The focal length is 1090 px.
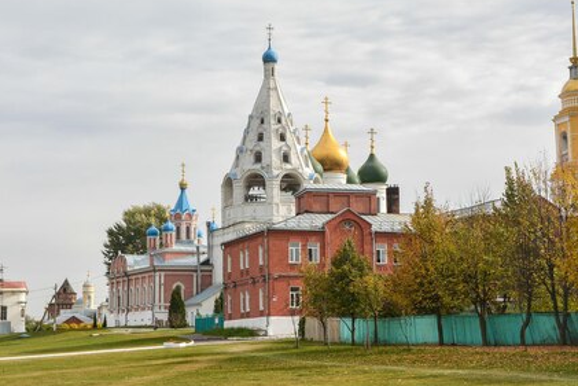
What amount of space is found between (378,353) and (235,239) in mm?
31195

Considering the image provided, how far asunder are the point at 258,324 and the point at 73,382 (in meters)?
34.4

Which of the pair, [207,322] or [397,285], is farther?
[207,322]

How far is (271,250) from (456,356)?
2921 cm

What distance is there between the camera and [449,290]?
4429 cm

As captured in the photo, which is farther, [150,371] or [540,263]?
[540,263]

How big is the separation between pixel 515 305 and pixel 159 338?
23297 mm

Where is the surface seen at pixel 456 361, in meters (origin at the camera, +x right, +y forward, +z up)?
(5.43, 35.44, -5.47)

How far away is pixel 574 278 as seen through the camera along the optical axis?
39157mm

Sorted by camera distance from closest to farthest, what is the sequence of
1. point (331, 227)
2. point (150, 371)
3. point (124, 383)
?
1. point (124, 383)
2. point (150, 371)
3. point (331, 227)

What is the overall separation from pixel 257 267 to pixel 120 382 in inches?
1414

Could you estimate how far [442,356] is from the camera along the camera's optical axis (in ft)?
126

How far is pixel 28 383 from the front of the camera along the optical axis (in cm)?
3344

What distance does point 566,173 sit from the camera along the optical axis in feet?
143

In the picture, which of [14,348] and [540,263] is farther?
[14,348]

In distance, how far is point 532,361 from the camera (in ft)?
110

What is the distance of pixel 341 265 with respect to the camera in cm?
4846

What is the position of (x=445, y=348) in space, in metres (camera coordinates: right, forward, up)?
(6.27, 43.78, -6.21)

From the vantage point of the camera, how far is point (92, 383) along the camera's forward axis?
106ft

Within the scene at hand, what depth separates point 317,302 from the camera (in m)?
48.7

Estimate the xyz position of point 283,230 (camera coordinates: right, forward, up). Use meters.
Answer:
(-0.33, 66.47, -2.25)

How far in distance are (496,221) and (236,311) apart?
29613 millimetres

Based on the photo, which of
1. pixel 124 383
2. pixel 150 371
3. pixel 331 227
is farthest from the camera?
pixel 331 227
